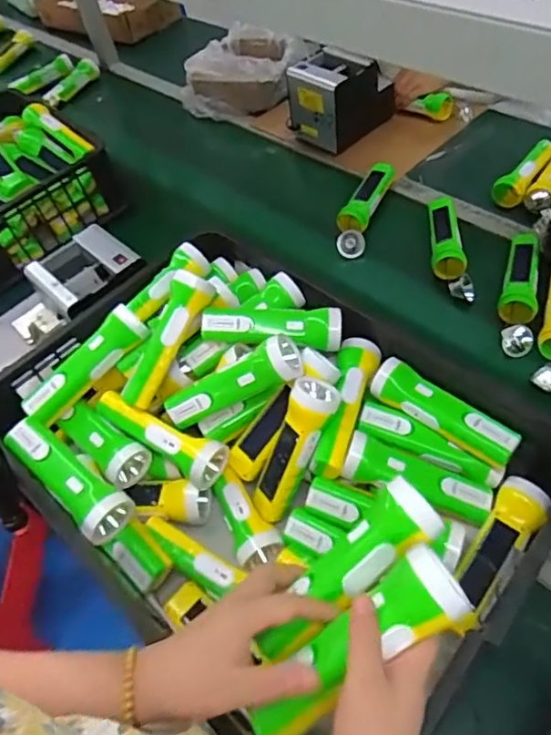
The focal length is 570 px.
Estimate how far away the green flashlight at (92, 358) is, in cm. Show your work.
Edges: (34, 419), (137, 316)
Physical span ≈ 17.9 cm
Apparent span = √((137 - 34)² + (419 - 316)²) = 146 px
Depth = focal length × physical span / apparent span = 570 × 17.9 / 146 = 69.9 cm
